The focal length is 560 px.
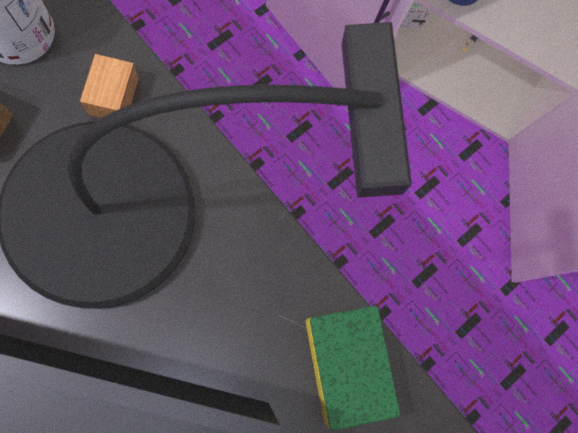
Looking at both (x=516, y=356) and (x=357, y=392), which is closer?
(x=357, y=392)

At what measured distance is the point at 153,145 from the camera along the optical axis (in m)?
0.490

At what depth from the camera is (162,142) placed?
510mm

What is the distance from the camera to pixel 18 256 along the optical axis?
18.07 inches

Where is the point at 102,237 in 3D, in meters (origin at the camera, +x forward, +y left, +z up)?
(0.469, 0.157, -0.017)

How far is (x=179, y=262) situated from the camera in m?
0.483

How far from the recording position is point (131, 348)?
47.0 cm

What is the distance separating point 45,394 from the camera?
453 millimetres

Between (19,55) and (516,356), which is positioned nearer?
(19,55)

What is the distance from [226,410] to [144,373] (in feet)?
0.390

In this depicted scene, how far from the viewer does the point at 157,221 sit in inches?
18.75

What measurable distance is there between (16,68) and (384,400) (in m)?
0.438

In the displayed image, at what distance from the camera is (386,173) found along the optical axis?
0.914 feet

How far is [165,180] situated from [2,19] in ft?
0.584

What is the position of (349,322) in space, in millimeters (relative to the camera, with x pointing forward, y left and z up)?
(460, -50, -88)

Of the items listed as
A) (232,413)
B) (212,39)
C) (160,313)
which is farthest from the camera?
(212,39)

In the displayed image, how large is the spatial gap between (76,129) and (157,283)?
0.153 metres

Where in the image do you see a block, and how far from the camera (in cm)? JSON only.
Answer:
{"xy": [108, 86], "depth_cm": 48.5}

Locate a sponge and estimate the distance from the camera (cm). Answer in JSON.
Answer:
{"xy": [352, 368], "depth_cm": 45.2}
